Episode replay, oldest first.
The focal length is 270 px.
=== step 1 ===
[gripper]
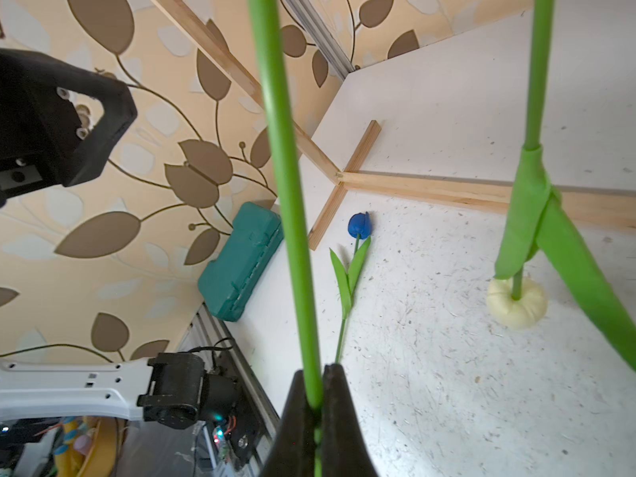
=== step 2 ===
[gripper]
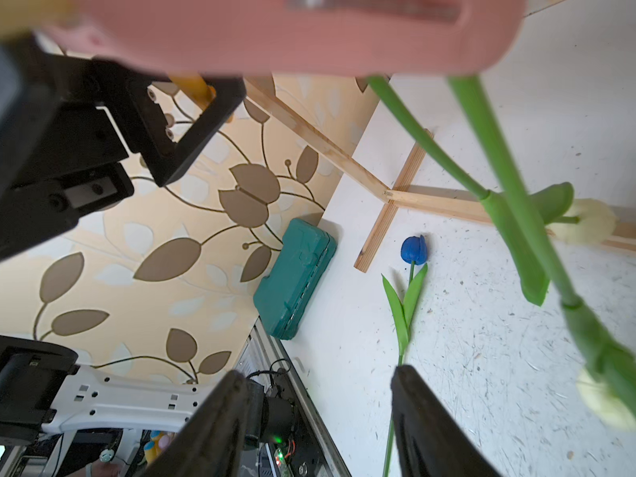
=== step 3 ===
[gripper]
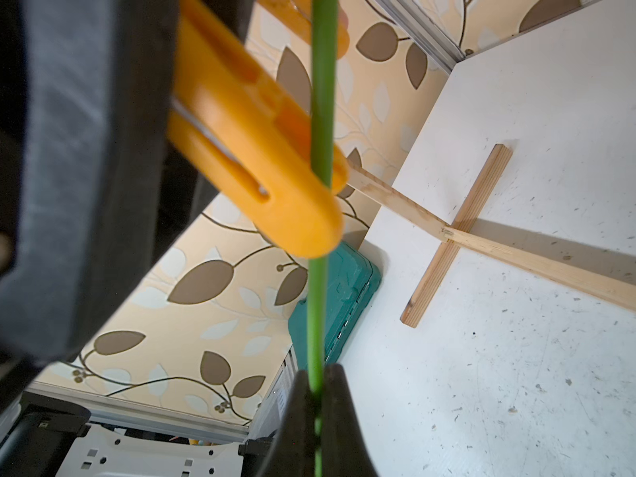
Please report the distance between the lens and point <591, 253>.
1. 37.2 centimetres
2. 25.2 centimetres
2.

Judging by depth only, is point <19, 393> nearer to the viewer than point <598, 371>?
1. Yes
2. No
1.

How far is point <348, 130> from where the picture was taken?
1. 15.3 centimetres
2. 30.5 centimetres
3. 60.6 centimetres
3.

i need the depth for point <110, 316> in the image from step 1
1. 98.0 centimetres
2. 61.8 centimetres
2.

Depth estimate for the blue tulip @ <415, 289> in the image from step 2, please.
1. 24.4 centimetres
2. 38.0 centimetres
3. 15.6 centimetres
2.

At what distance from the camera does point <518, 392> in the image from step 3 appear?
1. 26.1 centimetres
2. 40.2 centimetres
1.

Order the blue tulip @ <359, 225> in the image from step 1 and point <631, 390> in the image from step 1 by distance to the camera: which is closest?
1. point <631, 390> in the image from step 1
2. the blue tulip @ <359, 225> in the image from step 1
1.

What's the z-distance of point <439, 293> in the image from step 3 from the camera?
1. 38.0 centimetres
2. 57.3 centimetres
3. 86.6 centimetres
1.

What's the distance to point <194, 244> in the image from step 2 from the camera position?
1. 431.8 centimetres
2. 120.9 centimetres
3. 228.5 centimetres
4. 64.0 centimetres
4.

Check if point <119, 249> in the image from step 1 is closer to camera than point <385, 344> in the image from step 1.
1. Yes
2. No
2.

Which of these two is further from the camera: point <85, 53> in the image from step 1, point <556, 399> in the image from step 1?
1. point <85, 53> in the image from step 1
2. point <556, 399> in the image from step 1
1.

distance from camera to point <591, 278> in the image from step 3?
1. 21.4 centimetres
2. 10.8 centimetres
1.

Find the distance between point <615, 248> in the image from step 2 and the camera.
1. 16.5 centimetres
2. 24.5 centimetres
2.

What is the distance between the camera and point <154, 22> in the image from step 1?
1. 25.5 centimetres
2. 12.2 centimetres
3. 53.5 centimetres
3.

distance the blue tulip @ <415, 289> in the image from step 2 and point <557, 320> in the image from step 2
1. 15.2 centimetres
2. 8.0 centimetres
1.

